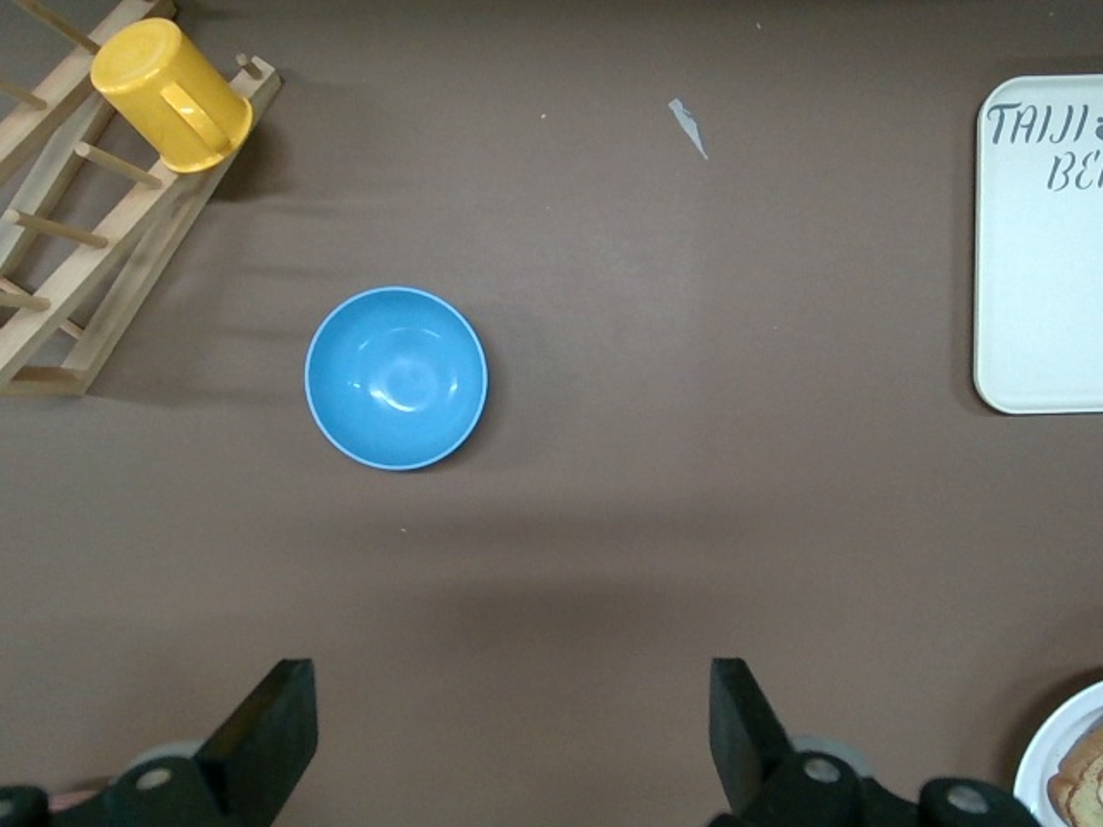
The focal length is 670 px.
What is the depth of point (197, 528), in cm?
55.3
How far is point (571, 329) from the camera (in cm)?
54.1
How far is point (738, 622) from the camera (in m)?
0.556
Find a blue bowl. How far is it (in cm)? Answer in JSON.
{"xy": [395, 378], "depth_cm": 53.2}
